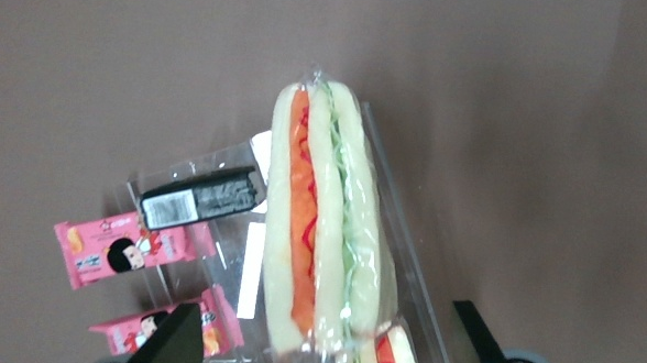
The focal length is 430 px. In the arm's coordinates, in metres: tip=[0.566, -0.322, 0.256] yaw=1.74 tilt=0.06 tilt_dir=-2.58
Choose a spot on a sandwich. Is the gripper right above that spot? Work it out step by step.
Sandwich: at (324, 237)
Where the gripper would land: (341, 253)
Error right in the picture: about -0.010 m
Error up in the picture: about 0.009 m
Picture right, in the arm's axes = (cos(yaw), sin(yaw)) = (cos(1.74), sin(1.74)) = (-0.168, 0.986)
Picture up, in the arm's axes = (-sin(yaw), cos(yaw)) = (-0.986, -0.168)
Move = error right * picture right + error up * picture up = -0.010 * (-0.168, 0.986) + 0.009 * (-0.986, -0.168) = (-0.007, -0.011) m
Target = tip + move = (0.566, -0.322) + (-0.007, -0.011) = (0.559, -0.333) m
Length of the move = sqrt((-0.007)^2 + (-0.011)^2) = 0.013 m
Lined up (within 0.02 m)? 0.013 < 0.02, so yes
